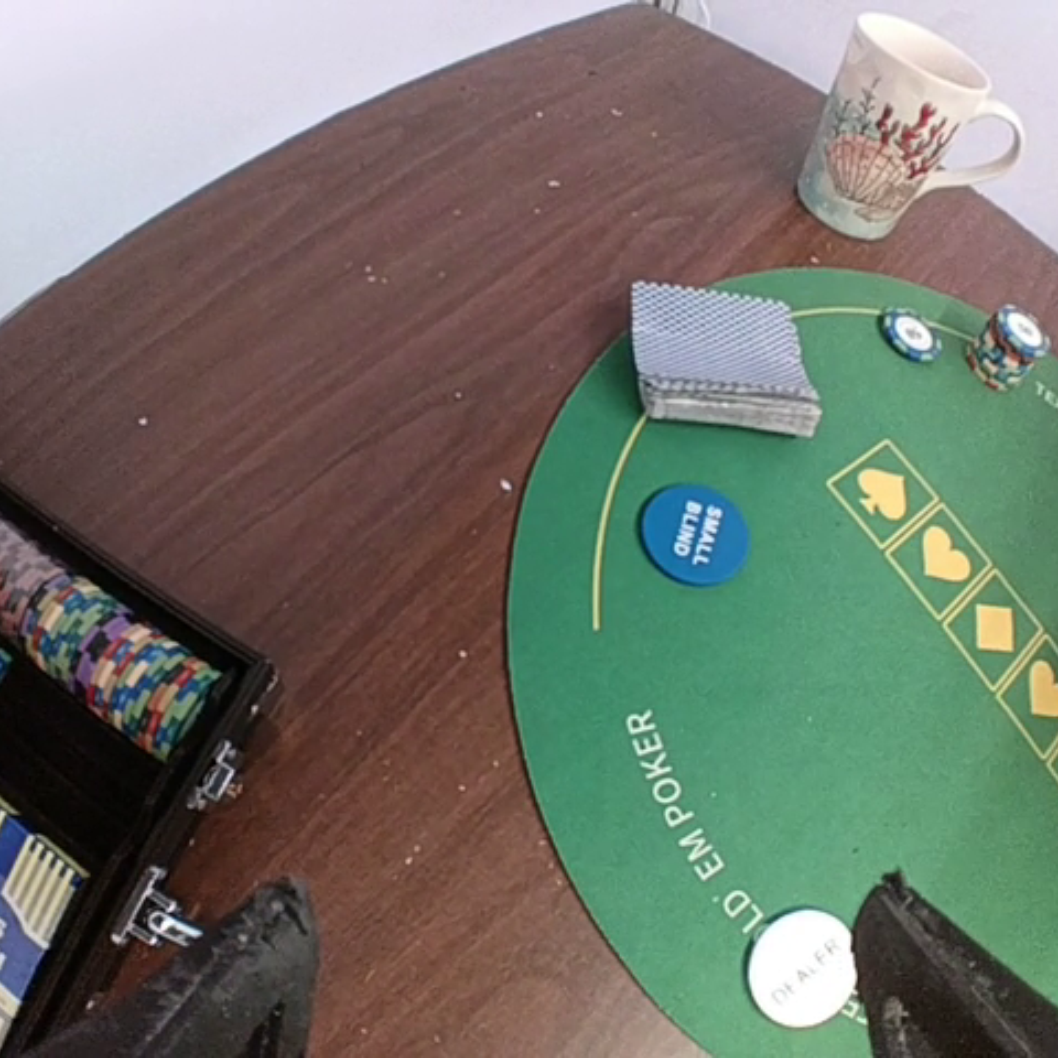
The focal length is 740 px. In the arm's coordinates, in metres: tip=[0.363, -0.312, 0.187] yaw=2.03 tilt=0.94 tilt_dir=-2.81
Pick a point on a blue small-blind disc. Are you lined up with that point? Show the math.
Blue small-blind disc: pixel (693, 527)
Spot straight below the gripper: (514, 924)
Error right in the picture: about 0.073 m
Error up in the picture: about 0.165 m
Picture right, in the arm's axes = (cos(yaw), sin(yaw)) = (cos(2.03), sin(2.03)) = (-0.443, 0.896)
Picture up, in the arm's axes = (-sin(yaw), cos(yaw)) = (-0.896, -0.443)
Move = error right * picture right + error up * picture up = 0.073 * (-0.443, 0.896) + 0.165 * (-0.896, -0.443) = (-0.180, -0.008) m
New position = tip + move = (0.363, -0.312) + (-0.180, -0.008) = (0.183, -0.320) m
Length of the move = sqrt((-0.180)^2 + (-0.008)^2) = 0.180 m
Lined up (within 0.02 m)? 0.180 >= 0.02, so no
